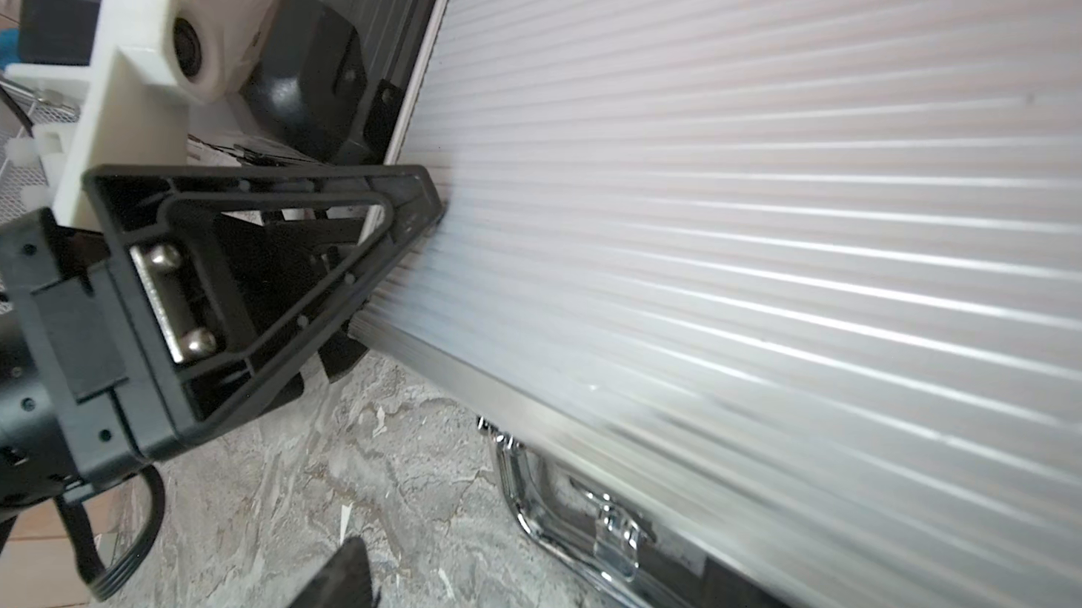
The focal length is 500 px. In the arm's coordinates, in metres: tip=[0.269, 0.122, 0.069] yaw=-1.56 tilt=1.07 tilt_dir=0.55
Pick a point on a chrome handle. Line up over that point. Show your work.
Chrome handle: pixel (553, 537)
Going straight down, the gripper lands at: (548, 567)
Offset right in the picture ≈ -0.052 m
Offset up in the picture ≈ 0.002 m
Picture right, in the arm's axes = (cos(yaw), sin(yaw)) = (cos(-1.56), sin(-1.56)) = (0.011, -1.000)
Picture up, in the arm's axes = (-sin(yaw), cos(yaw)) = (1.000, 0.011)
Move = offset right · picture right + offset up · picture up = -0.052 · (0.011, -1.000) + 0.002 · (1.000, 0.011) = (0.001, 0.052) m
Target = tip + move = (0.269, 0.122) + (0.001, 0.052) = (0.270, 0.174) m
Distance to move = √(0.001² + 0.052²) = 0.052 m
Already lined up (within 0.02 m)? 0.052 ≥ 0.02, so no
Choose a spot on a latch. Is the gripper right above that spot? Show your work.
Latch: pixel (619, 537)
Going straight down, the gripper lands at: (548, 567)
Offset right in the picture ≈ -0.025 m, ignoring height (the point only appears right of the landing spot because of the viewpoint)
Offset up in the picture ≈ 0.002 m
Picture right, in the arm's axes = (cos(yaw), sin(yaw)) = (cos(-1.56), sin(-1.56)) = (0.011, -1.000)
Picture up, in the arm's axes = (-sin(yaw), cos(yaw)) = (1.000, 0.011)
Move = offset right · picture right + offset up · picture up = -0.025 · (0.011, -1.000) + 0.002 · (1.000, 0.011) = (0.002, 0.025) m
Target = tip + move = (0.269, 0.122) + (0.002, 0.025) = (0.271, 0.147) m
Distance to move = √(0.002² + 0.025²) = 0.025 m
Lined up (within 0.02 m)? 0.025 ≥ 0.02, so no
